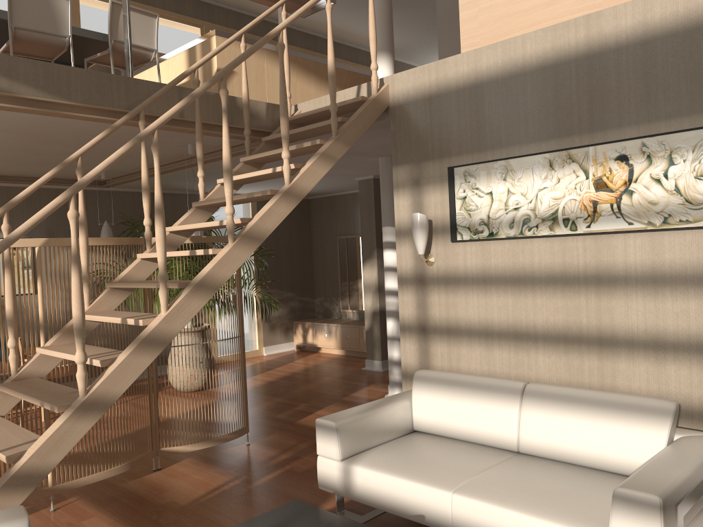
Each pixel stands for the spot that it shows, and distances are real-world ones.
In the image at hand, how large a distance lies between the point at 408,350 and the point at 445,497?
1.60 meters

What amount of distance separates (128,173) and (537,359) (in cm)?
506

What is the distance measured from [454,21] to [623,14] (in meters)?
5.35

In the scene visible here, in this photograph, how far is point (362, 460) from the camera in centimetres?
316

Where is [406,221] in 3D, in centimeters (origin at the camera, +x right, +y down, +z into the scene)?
(38, -29, 423)

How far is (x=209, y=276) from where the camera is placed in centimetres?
320

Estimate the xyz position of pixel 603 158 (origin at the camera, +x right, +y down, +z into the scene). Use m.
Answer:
(1.35, -0.56, 3.26)

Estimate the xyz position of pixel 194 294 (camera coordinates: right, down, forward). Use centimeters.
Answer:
(-81, 16, 314)

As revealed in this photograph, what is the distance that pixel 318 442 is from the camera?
330 cm

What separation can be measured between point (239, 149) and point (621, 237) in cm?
339

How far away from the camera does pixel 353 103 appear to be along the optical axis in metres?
4.26

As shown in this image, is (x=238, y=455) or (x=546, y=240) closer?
(x=546, y=240)

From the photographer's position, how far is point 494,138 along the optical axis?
12.2 feet

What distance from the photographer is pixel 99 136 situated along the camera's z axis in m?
3.75

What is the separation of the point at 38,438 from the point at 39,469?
10.9 inches

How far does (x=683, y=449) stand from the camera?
8.35ft

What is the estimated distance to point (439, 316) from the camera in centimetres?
407

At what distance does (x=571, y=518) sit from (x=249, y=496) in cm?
206

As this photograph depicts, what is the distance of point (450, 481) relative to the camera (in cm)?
281

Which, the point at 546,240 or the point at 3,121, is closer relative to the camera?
the point at 546,240

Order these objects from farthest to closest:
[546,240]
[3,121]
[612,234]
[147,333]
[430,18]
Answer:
[430,18] → [3,121] → [546,240] → [612,234] → [147,333]

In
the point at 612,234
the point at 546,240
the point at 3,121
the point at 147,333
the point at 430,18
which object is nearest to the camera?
the point at 147,333
